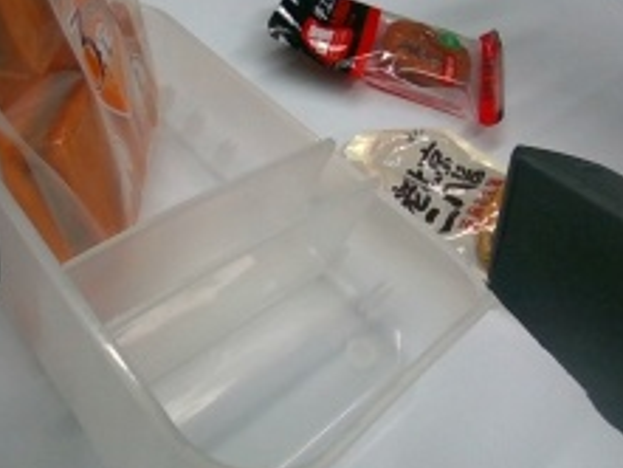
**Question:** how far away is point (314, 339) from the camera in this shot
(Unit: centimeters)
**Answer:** approximately 26 cm

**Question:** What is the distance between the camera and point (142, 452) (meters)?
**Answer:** approximately 0.14 m

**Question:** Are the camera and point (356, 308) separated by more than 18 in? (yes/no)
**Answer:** no

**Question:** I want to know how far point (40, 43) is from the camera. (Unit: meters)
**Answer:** approximately 0.16 m

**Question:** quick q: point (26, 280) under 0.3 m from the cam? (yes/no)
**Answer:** yes

